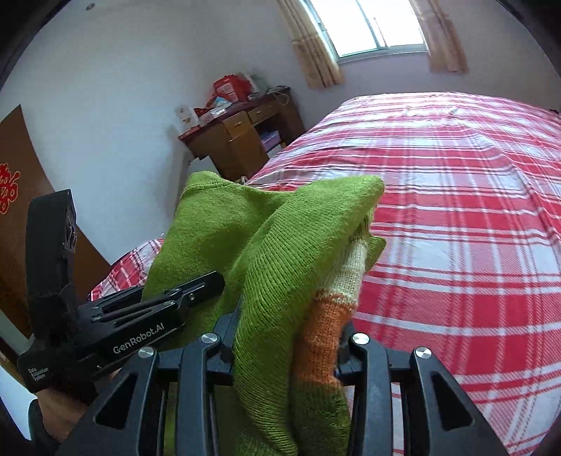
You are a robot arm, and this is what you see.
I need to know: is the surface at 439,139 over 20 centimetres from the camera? yes
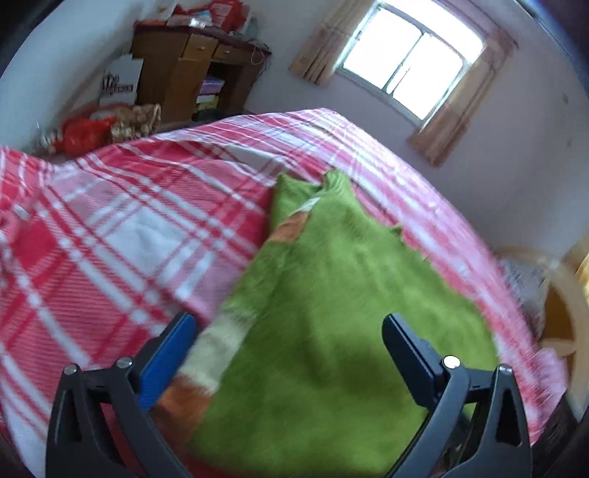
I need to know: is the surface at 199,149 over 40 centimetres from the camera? no
